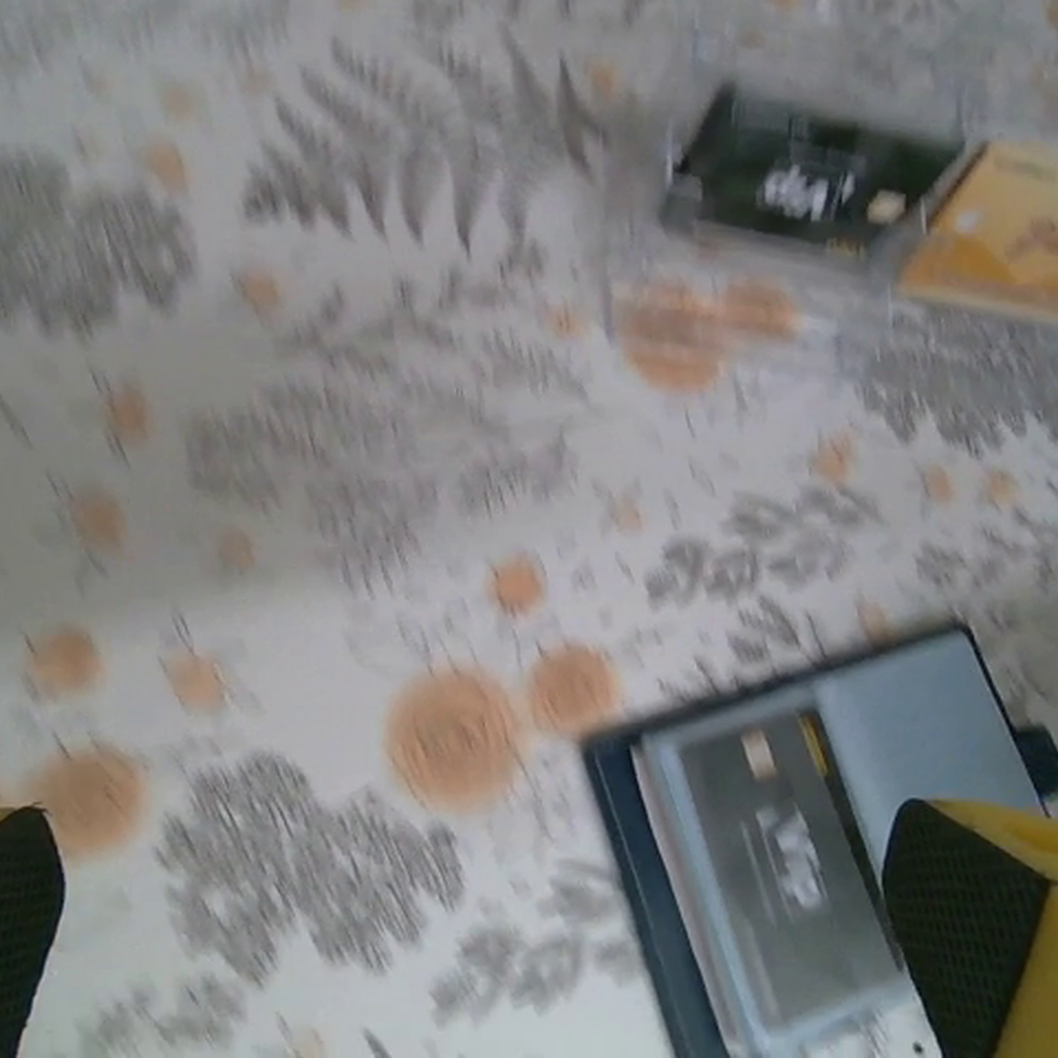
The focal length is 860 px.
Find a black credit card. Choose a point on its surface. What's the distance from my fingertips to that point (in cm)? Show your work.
Where the fingertips would meet: pixel (469, 844), depth ≈ 9.4 cm
Black credit card: pixel (785, 847), depth ≈ 26.5 cm
Forward = object depth - fingertip depth = 26.5 - 9.4 = 17.1 cm
Right of the fingertips ≈ 10.1 cm
Down from the fingertips ≈ 6.4 cm
Straight-line distance = √(forward² + right² + down²) = √(17.1² + 10.1² + 6.4²) = 20.9 cm
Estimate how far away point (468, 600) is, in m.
0.28
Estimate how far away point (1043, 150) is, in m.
0.28
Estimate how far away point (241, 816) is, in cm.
24.3
